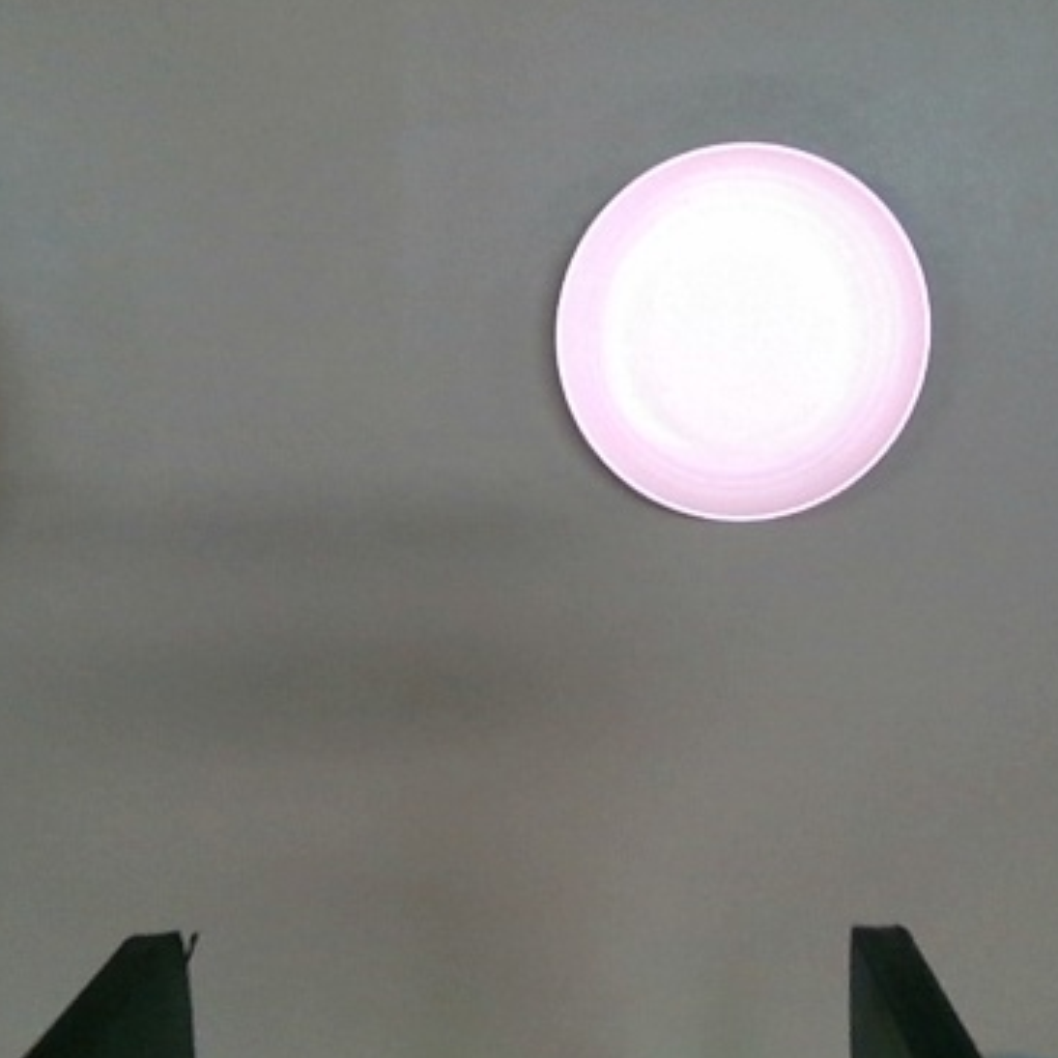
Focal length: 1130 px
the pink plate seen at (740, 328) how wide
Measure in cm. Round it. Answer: Probably around 20 centimetres.
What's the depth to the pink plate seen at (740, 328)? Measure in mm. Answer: 604 millimetres or so.
